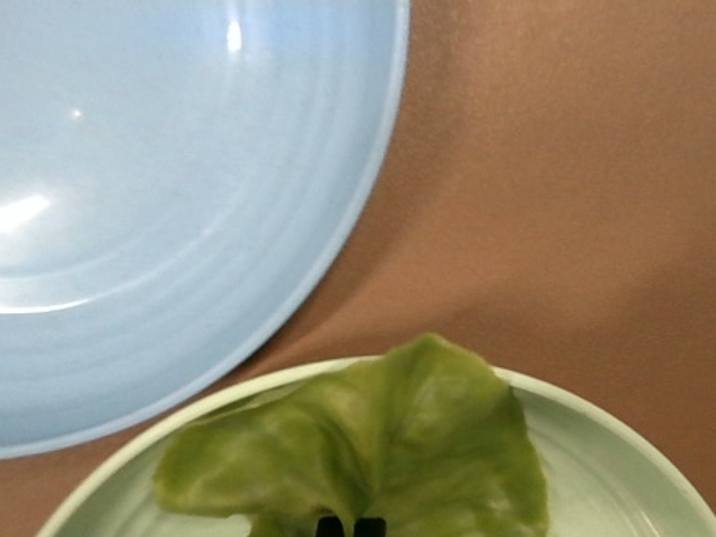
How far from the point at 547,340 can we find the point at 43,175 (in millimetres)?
136

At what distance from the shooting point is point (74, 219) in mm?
161

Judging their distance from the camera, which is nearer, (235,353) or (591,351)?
(235,353)

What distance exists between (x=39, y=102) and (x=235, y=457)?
0.098 m

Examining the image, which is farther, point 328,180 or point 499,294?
point 499,294

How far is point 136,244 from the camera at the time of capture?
16.1cm

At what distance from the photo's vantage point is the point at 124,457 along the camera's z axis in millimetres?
141

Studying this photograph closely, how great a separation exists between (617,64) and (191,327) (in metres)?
0.128

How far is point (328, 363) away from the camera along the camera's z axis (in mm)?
147

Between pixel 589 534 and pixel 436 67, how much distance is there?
0.130 m

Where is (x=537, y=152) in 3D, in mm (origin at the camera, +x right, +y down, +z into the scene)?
(47, -30, 167)

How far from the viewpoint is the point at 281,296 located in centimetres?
14.4

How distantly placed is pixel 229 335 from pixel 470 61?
92 millimetres

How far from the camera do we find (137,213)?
161mm

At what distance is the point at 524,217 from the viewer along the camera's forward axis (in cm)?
16.8

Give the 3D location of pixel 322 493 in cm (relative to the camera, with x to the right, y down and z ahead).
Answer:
(-0.9, 5.4, 14.8)

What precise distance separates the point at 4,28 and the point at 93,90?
2.4 centimetres

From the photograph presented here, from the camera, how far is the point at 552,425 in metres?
0.151

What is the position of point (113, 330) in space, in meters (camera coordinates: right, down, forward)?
(-0.060, 0.016, 0.158)

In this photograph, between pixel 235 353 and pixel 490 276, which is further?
pixel 490 276

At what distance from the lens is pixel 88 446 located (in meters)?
0.168
